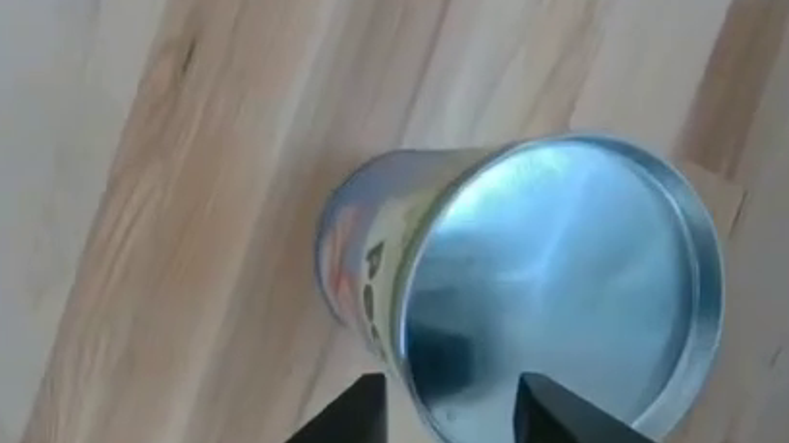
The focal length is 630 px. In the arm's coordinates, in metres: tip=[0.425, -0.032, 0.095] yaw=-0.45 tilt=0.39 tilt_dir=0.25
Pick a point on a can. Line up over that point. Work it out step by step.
Can: pixel (521, 256)
Spot straight below the gripper: (430, 386)
Offset right in the image ≈ 0.017 m
Offset up in the image ≈ 0.025 m
Image right, in the arm's axes = (cos(yaw), sin(yaw)) = (cos(-0.45), sin(-0.45)) = (0.900, -0.435)
Image up, in the arm's axes = (-sin(yaw), cos(yaw)) = (0.435, 0.900)
Move = offset right * image right + offset up * image up = 0.017 * (0.900, -0.435) + 0.025 * (0.435, 0.900) = (0.026, 0.015) m
Goal = tip + move = (0.425, -0.032) + (0.026, 0.015) = (0.451, -0.017) m
Length of the move = sqrt(0.026^2 + 0.015^2) = 0.030 m
Lined up before the move (within 0.02 m)? 0.030 >= 0.02, so no
